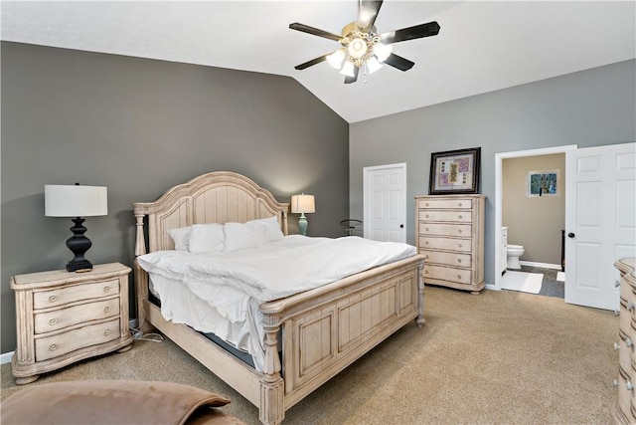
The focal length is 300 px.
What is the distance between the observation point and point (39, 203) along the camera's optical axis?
8.77 feet

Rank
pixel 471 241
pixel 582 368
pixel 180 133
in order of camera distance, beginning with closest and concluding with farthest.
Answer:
pixel 582 368 → pixel 180 133 → pixel 471 241

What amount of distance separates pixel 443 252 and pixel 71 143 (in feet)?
15.4

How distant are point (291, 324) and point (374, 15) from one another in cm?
222

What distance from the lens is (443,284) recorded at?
452cm

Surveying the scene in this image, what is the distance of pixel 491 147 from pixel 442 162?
27.7 inches

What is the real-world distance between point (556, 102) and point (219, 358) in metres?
4.87

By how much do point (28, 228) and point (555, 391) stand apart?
4.35 metres

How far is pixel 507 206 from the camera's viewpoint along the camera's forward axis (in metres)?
6.41

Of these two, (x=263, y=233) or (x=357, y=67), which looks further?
(x=263, y=233)

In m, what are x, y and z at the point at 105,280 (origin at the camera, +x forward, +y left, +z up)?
(2.58, 1.82, -0.58)

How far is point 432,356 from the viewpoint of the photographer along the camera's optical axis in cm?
257

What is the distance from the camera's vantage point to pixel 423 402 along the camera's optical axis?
6.54 feet

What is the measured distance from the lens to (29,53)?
2637 mm

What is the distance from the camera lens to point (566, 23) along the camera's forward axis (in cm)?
314

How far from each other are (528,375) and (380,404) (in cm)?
123

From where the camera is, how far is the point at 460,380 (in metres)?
2.23

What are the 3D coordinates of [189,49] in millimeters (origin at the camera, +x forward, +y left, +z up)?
(3283, 1401, 1774)

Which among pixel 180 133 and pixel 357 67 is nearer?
pixel 357 67

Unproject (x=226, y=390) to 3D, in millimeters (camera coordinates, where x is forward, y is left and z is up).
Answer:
(2135, 651, -1259)

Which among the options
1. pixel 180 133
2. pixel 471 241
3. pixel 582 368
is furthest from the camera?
pixel 471 241

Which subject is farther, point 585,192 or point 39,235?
point 585,192

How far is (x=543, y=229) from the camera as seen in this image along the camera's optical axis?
19.7ft
